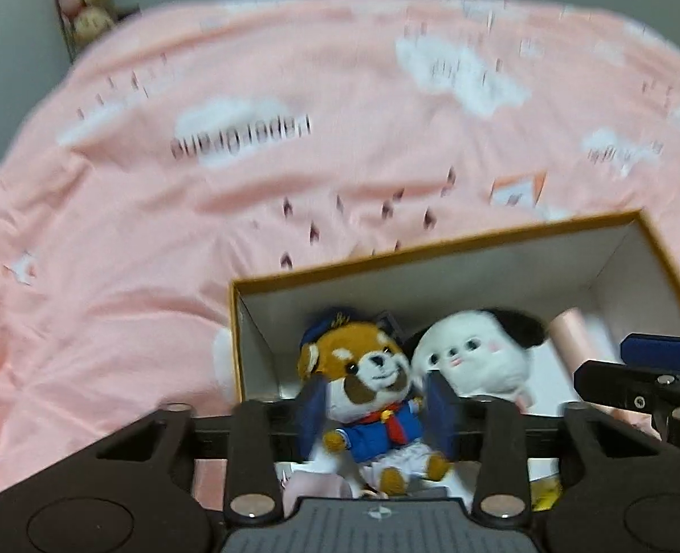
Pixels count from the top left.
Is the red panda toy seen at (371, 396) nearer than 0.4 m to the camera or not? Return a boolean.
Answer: True
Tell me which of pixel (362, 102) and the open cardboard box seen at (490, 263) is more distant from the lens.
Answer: Pixel (362, 102)
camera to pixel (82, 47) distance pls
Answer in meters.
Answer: 1.500 m
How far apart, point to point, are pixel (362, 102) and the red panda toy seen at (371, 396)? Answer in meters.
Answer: 0.407 m
